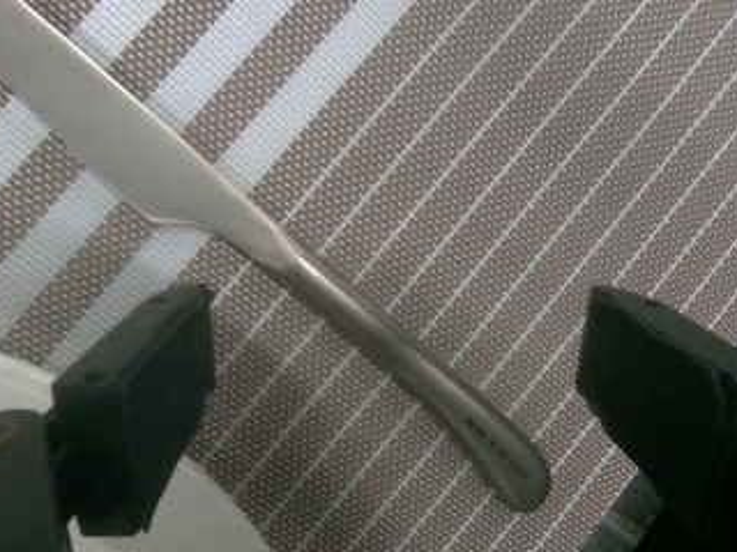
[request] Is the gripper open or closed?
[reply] It is open.
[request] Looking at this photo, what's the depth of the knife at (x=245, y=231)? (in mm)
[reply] 137
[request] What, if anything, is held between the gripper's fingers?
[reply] The gripper isn't holding anything.
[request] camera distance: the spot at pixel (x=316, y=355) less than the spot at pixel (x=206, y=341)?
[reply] nope
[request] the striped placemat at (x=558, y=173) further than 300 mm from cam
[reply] nope
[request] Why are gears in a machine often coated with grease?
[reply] Grease reduces friction and wear between the gear teeth.
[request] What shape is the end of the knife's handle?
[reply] Rounded.
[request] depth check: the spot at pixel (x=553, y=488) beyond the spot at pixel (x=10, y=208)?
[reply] yep
